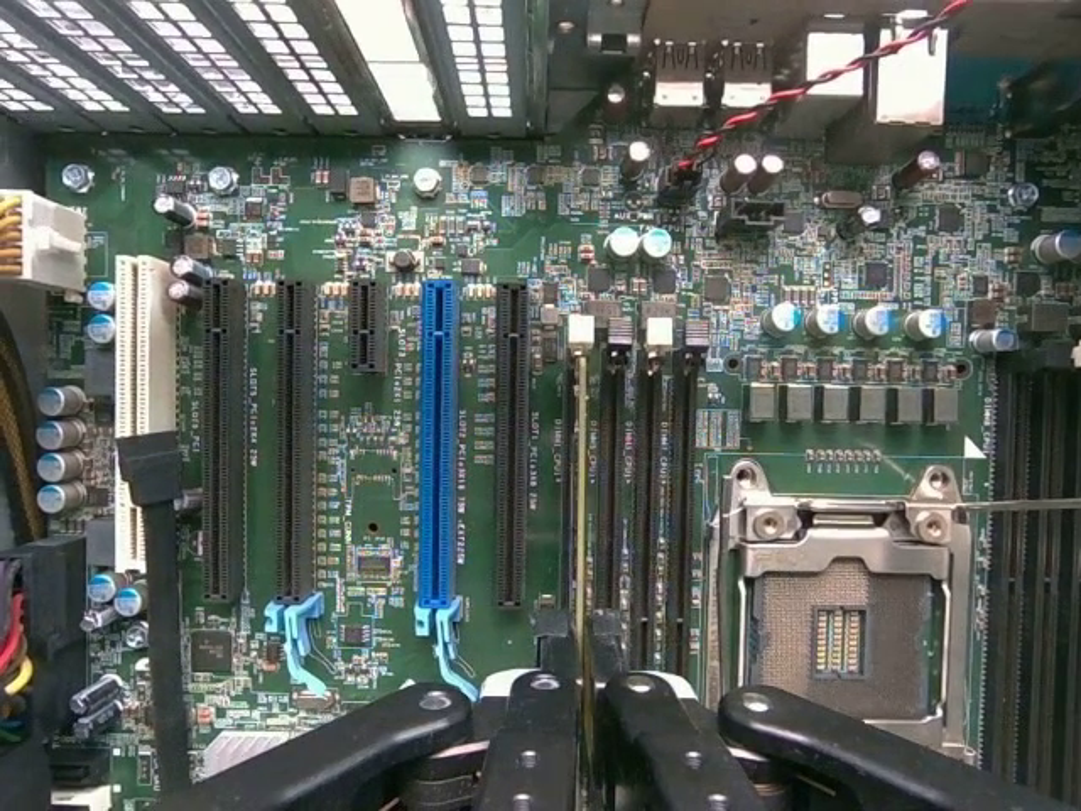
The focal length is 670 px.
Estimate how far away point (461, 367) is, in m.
0.19
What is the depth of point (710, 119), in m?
0.18
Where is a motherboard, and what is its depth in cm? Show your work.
Position in the image: (478, 387)
Endpoints: (81, 474), (992, 454)
Size in the image = √((992 − 81)² + (474 − 454)²) = 911 px
Real size ≈ 26.5 cm
Depth = focal length × real size ÷ size in the image = 670 × 26.5 ÷ 911 = 19.5 cm
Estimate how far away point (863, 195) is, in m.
0.19
